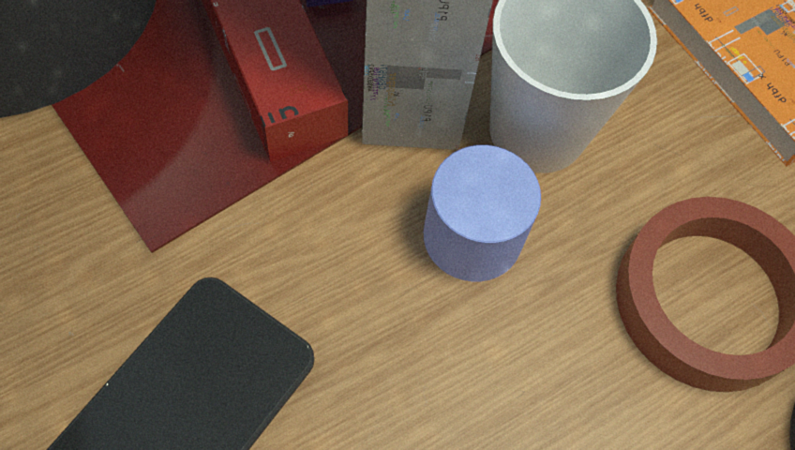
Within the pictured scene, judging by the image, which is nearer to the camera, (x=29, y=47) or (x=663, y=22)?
(x=29, y=47)

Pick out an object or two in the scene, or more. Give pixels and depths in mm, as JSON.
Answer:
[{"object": "cylinder", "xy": [480, 212], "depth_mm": 436}]

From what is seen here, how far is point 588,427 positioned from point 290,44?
256 millimetres

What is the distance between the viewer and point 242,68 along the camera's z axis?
0.48m

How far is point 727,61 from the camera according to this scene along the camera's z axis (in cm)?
52.3

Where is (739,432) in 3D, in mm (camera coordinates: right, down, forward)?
(172, 105, 449)

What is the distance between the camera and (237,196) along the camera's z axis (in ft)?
1.60

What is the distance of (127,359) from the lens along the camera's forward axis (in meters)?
0.44

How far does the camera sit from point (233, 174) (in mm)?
493

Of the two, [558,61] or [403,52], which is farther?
[558,61]

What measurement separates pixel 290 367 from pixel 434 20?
18.2 centimetres

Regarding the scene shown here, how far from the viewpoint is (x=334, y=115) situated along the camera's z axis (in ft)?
1.58

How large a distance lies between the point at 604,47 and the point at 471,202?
0.391 feet

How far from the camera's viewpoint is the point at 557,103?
42.5cm

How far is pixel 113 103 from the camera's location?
1.669 feet

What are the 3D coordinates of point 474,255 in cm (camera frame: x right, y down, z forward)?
(3.9, 1.5, 44.5)

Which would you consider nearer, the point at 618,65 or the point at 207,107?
the point at 618,65

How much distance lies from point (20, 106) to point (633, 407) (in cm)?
36.9
